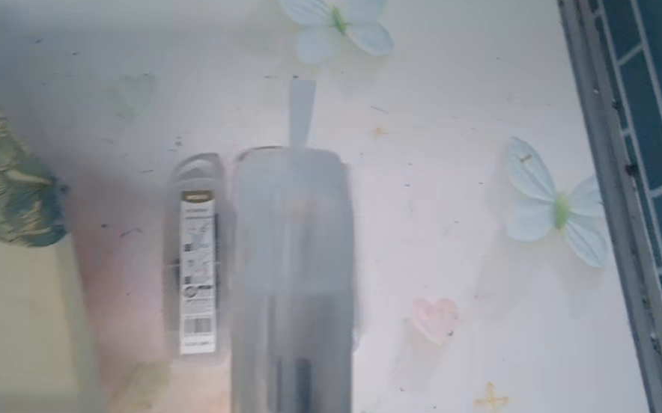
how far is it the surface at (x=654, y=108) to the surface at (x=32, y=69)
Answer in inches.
That's roughly 23in.
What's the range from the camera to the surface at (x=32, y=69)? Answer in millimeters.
Its depth is about 409mm.
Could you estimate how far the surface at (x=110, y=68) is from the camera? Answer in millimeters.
Maybe 420mm.
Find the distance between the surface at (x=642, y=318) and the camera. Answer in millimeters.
That's 455mm.
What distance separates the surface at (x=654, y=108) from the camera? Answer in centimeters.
Looks like 51cm.
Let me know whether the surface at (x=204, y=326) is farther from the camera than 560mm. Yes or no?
no
